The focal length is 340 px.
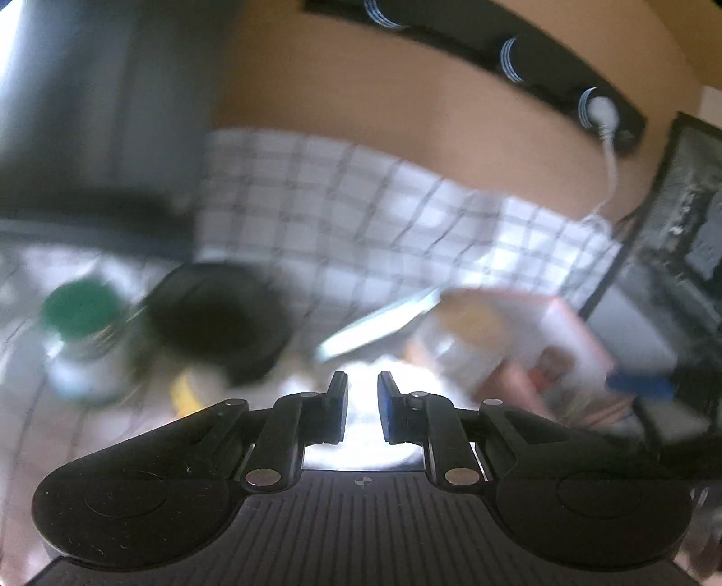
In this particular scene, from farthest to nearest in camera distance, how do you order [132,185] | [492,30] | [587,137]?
[587,137] → [492,30] → [132,185]

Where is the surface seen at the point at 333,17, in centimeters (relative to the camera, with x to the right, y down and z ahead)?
(-2.9, -27.3, 24.5)

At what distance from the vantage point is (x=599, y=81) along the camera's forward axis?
28.5 cm

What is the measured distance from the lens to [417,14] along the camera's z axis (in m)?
0.239

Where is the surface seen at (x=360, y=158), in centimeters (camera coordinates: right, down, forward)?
(-0.2, -13.4, 30.9)

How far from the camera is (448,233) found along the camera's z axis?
381mm

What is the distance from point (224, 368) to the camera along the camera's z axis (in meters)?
0.228

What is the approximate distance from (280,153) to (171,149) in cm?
13.2

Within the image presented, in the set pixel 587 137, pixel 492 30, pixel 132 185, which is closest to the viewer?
pixel 132 185

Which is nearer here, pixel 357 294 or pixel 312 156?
pixel 312 156

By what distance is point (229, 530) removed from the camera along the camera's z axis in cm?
4.2

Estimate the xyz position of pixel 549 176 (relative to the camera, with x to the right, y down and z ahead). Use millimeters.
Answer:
(254, -162, 385)

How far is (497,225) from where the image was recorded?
0.413 meters

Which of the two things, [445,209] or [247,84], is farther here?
[445,209]

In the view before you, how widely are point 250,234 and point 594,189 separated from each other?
0.484m

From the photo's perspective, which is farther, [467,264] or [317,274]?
[467,264]

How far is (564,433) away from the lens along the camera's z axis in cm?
6.9

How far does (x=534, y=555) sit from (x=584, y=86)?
0.467 m

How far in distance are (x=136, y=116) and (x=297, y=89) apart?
0.559 ft

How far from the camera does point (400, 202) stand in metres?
0.346

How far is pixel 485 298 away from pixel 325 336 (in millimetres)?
189

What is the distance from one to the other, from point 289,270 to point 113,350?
181mm

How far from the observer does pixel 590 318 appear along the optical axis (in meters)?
0.441
